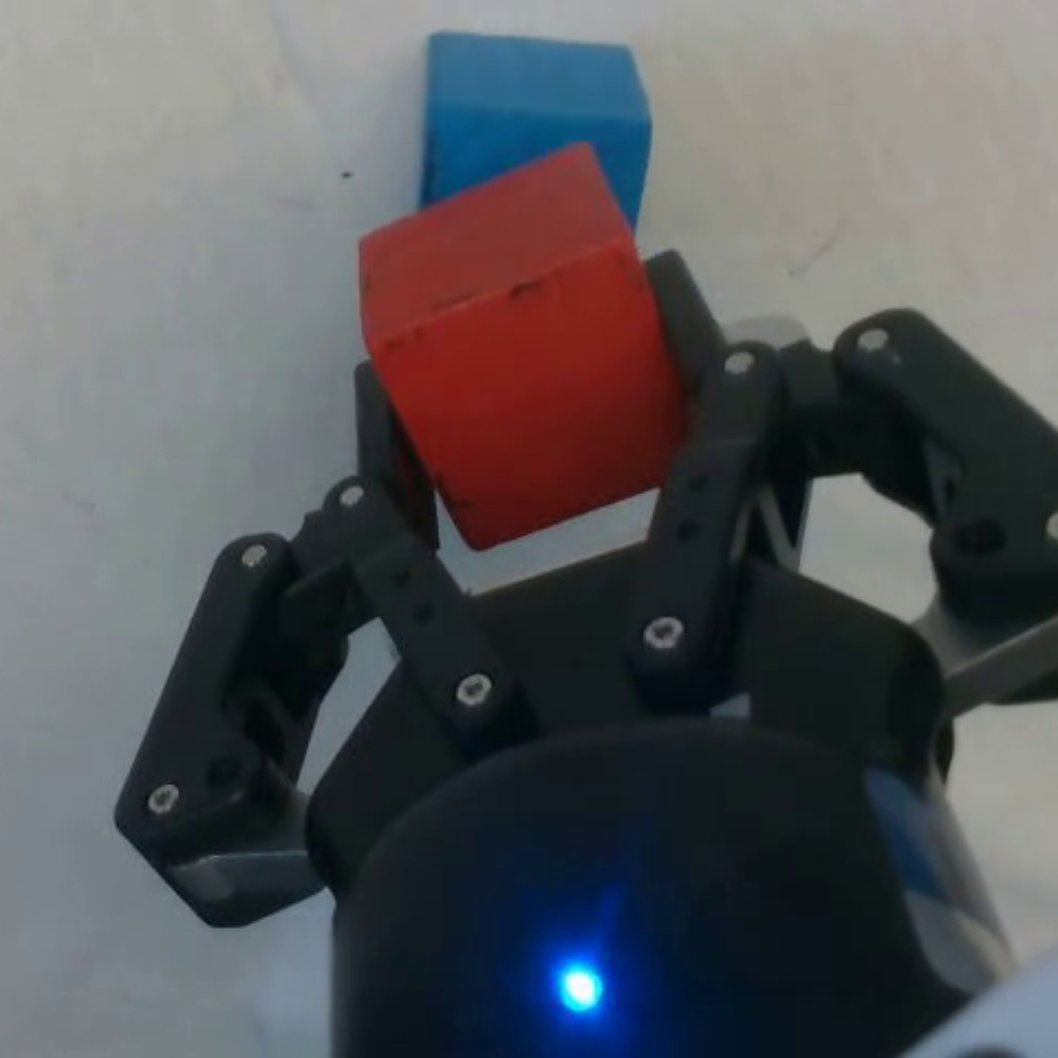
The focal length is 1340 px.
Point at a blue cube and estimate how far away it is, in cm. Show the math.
Position in the image: (532, 115)
Edge pixels: (423, 117), (652, 138)
Apparent size = √((652 - 423)² + (138 - 117)²) = 230 px
Actual size ≈ 4.9 cm
Depth = focal length · actual size / apparent size = 1340 · 4.9 / 230 = 28.5 cm
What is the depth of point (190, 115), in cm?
34.0
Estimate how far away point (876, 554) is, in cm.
41.6
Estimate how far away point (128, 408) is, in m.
0.395
